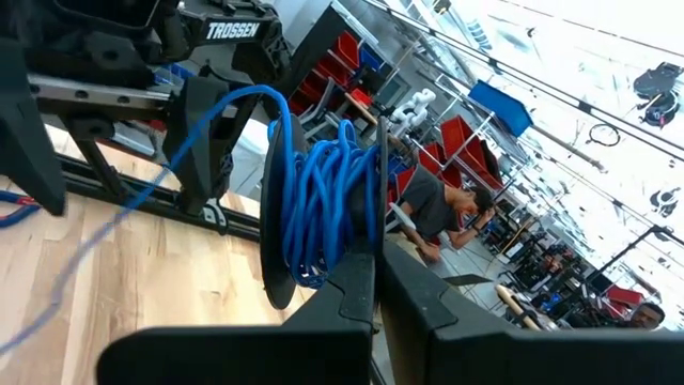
Operator: Of the spot at column 451, row 34 and the spot at column 155, row 283, which has the smaller depth?
Robot: Should be the spot at column 155, row 283.
Operator: From the camera, how far is the spot at column 506, row 289? (Unit: centimetres)
Robot: The depth is 243 cm.
Operator: If I drew a straight line from the spot at column 628, row 190 to the spot at column 155, row 283, how long would it be? (Unit: centimetres)
Robot: About 504 cm, straight-line.
Operator: How far is the spot at column 628, row 190 from me, looking through this camera? (Unit: centimetres)
Robot: Depth: 402 cm.
Operator: Out of the spot at column 343, row 97 and the spot at column 359, row 37, which one is the farther away?
Robot: the spot at column 359, row 37
Operator: What distance separates the spot at column 408, row 244 from the camera? (Unit: centimetres)
Robot: It's about 227 cm away.
Operator: How much is the distance from the spot at column 451, row 34 to the spot at column 359, row 37? (Unit: centimetres)
Robot: About 129 cm.
